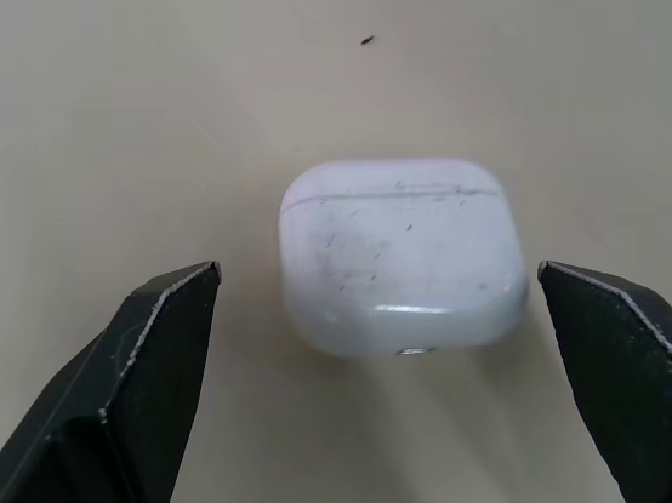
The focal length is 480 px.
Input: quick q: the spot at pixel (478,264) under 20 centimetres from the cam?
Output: Yes
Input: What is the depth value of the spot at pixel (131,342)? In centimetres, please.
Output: Approximately 6.5 centimetres
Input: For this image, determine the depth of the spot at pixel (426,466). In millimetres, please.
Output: Approximately 99 millimetres
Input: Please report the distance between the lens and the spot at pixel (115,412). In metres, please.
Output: Approximately 0.059 metres
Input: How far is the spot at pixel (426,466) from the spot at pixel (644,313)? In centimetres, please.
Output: Approximately 5.4 centimetres
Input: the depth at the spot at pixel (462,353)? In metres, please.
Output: Approximately 0.110 metres
